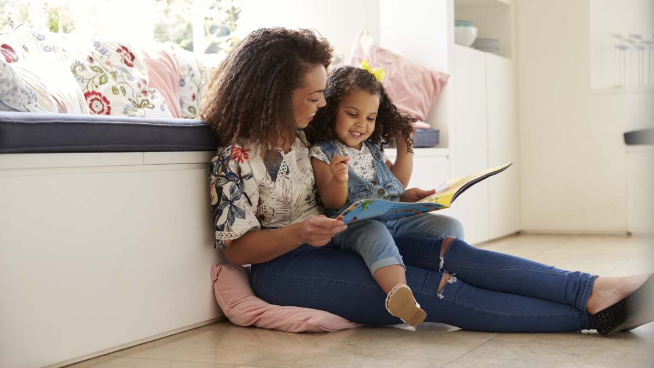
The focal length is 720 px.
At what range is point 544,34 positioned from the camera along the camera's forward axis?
4.08 metres

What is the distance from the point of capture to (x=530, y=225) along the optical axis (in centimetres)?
417

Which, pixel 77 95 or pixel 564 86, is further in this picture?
pixel 564 86

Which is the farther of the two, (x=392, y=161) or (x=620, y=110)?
(x=620, y=110)

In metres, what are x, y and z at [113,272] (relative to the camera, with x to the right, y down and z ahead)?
(-0.47, 0.19, 1.58)

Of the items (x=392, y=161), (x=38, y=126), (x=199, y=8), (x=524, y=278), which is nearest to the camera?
(x=38, y=126)

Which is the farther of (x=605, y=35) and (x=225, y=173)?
(x=605, y=35)

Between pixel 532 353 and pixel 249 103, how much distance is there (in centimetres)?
87

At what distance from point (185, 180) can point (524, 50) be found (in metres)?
2.88

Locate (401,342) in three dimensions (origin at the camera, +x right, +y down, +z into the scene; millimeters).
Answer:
(168, 358, 1623)

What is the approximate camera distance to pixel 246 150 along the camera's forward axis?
1.79 metres

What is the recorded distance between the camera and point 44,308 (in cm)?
143

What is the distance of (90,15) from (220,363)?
7.84 ft

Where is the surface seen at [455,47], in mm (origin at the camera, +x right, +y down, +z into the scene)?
(622, -660, 3473)

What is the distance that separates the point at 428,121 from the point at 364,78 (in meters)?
1.55

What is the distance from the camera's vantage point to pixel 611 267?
271 centimetres

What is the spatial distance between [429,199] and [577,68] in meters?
2.67

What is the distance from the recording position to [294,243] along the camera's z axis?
1.72 m

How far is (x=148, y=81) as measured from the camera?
2.45 m

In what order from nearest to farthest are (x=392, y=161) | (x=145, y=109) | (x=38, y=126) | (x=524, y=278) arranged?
(x=38, y=126)
(x=524, y=278)
(x=145, y=109)
(x=392, y=161)

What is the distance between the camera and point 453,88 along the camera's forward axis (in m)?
3.46

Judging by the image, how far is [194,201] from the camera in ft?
5.94

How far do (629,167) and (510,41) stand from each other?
0.96m
